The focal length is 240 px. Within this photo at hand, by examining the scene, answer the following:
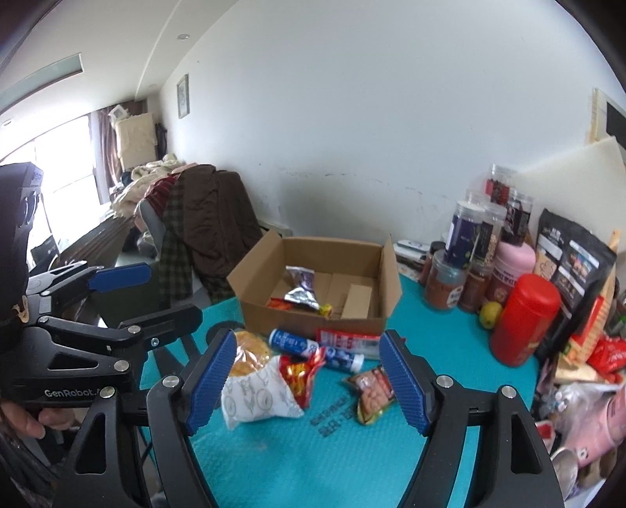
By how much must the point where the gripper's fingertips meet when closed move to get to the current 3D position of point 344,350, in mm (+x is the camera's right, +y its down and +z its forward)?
(54, 93, 227)

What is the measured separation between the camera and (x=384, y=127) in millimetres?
575

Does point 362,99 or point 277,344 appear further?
point 362,99

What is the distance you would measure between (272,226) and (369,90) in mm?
765

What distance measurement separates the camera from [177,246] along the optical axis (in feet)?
2.589

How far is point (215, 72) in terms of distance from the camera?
103.2cm

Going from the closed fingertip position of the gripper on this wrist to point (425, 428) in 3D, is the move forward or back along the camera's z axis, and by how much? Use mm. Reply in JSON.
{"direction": "back", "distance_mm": 71}

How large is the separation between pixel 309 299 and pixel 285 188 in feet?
2.231

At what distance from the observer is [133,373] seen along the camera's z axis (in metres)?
0.072

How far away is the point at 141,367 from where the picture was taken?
0.081 m

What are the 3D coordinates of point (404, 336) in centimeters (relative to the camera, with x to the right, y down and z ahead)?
(17.5, 12.6, 40.1)

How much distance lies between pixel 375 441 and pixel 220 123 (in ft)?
5.113

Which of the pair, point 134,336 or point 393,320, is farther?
point 393,320

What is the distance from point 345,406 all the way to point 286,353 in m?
0.124

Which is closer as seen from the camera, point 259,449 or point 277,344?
point 259,449

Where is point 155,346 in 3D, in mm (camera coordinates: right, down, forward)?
(-80, 41, 102)

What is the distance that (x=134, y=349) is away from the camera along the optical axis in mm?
85

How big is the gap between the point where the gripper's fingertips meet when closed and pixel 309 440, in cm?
22.2

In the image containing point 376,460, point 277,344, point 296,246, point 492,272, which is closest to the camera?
point 376,460

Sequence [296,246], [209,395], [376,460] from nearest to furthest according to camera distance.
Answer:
1. [209,395]
2. [376,460]
3. [296,246]

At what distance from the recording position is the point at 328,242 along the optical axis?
53.8 cm

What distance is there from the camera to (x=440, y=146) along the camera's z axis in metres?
0.485

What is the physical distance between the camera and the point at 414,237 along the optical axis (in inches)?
25.57

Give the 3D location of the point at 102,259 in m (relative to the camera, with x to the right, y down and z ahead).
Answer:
(-0.850, -0.032, 0.725)

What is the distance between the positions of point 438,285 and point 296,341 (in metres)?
0.290

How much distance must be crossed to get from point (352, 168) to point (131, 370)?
0.768 m

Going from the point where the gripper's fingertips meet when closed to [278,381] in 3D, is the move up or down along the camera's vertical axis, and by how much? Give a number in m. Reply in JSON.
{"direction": "down", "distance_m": 0.109}
